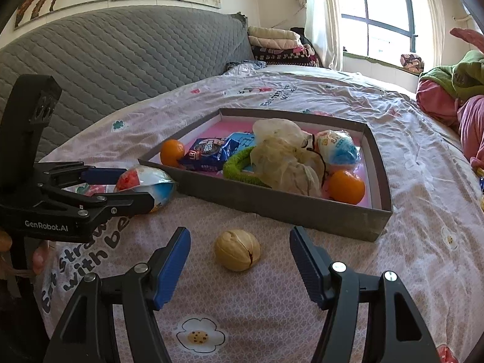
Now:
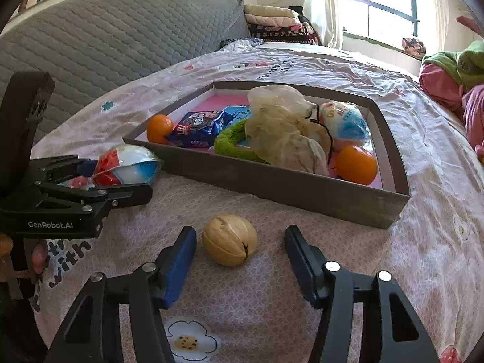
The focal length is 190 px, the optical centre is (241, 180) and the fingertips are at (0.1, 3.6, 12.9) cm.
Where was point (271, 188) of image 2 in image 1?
[272, 208]
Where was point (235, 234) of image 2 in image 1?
[242, 244]
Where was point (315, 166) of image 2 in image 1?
[309, 189]
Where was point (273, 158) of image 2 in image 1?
[274, 182]
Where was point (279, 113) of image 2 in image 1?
[279, 144]
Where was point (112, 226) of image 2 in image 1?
[131, 238]
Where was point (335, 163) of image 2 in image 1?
[328, 186]
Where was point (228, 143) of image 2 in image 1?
[235, 168]
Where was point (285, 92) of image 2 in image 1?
[285, 125]
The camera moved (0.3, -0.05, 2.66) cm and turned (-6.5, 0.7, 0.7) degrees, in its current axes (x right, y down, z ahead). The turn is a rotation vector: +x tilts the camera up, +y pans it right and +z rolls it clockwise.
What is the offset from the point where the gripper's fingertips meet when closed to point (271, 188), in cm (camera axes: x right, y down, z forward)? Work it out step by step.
Match in image 1: (272, 208)
Lens distortion: small
With the camera's turn undone = (272, 208) rotated by (6.5, -0.7, -0.7) degrees = (270, 186)
Parallax in y = 186 - 188 = -2 px, too small to triangulate
Depth by eye: about 14.3 cm
Right of the camera = (x - centre x) * depth / focal length = (271 - 241) * 14.3 / 190 = 2.3 cm
Down from the camera = (y - centre y) * depth / focal length = (188 - 180) * 14.3 / 190 = 0.6 cm
Offset = (right, down, depth) - fingertips = (2.3, 0.6, 14.3) - (0.1, 3.6, 12.9) = (2.2, -3.0, 1.4) cm
Between the fingers? no
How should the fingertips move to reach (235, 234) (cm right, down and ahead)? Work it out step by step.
Match in image 1: (242, 244)
Lens distortion: too large to triangulate
Depth by eye: about 10.2 cm
Right of the camera = (x - centre x) * depth / focal length = (235 - 241) * 10.2 / 190 = -0.3 cm
Down from the camera = (y - centre y) * depth / focal length = (234 - 180) * 10.2 / 190 = 2.9 cm
Offset = (right, down, depth) - fingertips = (-0.3, 2.9, 10.2) - (0.1, 3.6, 12.9) = (-0.4, -0.7, -2.7) cm
Between the fingers? maybe
